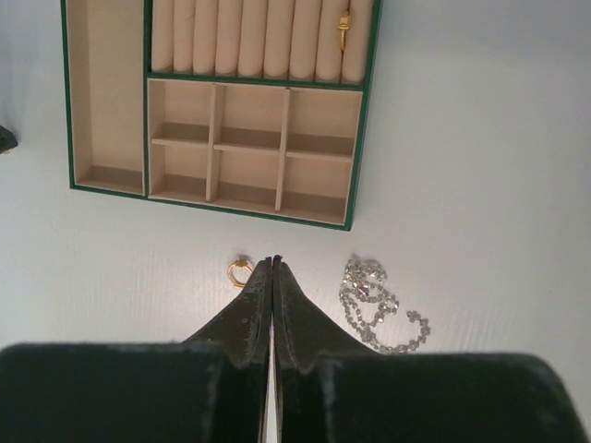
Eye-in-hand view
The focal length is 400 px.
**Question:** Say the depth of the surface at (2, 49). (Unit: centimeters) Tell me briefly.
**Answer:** It's 30.7 centimeters away.

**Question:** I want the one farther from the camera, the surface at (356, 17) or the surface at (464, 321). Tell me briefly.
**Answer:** I think the surface at (464, 321).

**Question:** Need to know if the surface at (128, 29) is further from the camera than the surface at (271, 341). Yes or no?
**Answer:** yes

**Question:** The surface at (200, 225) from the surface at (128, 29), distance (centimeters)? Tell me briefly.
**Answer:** The distance is about 15.0 centimeters.

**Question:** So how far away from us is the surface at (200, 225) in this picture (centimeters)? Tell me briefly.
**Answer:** The camera is 30.6 centimeters from the surface at (200, 225).

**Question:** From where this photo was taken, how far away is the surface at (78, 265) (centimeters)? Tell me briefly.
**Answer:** I'd say 34.3 centimeters.

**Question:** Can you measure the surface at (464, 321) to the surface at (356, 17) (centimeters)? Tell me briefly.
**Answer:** Roughly 21.0 centimeters in a straight line.

